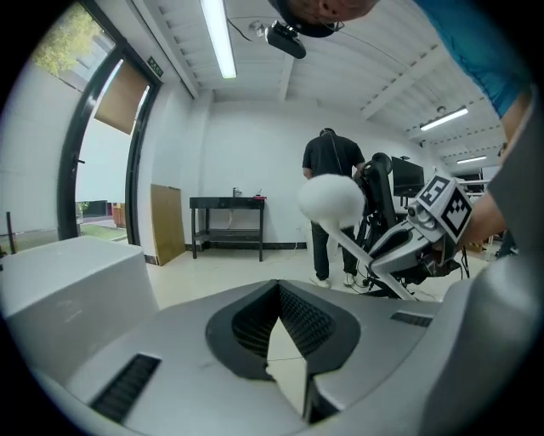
From the lens, pixel (175,111) is about 1.3 m away.
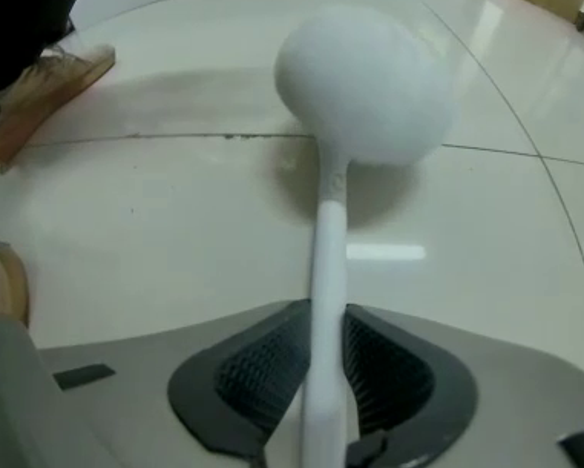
From the lens, pixel (377,152) is about 0.1 m away.
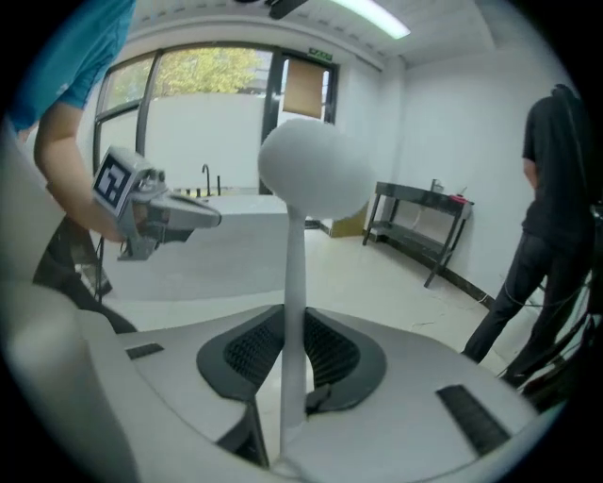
From the lens, pixel (248,231) is about 0.8 m away.
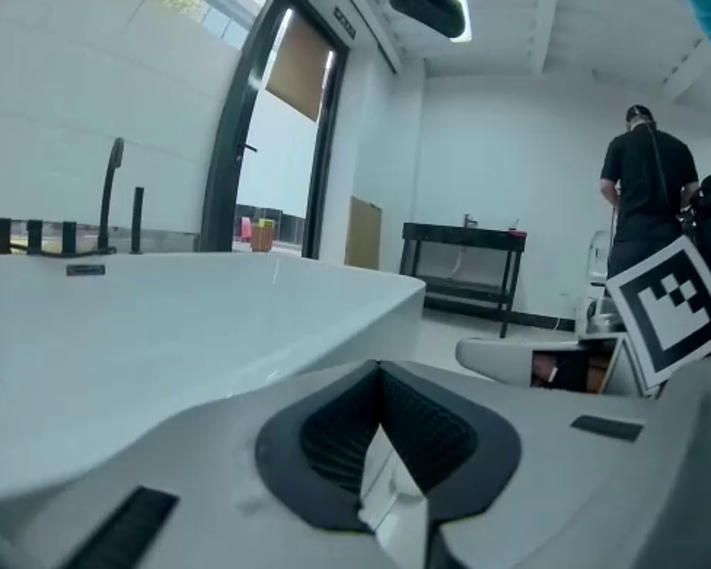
From the lens, pixel (207,194) is about 1.1 m away.
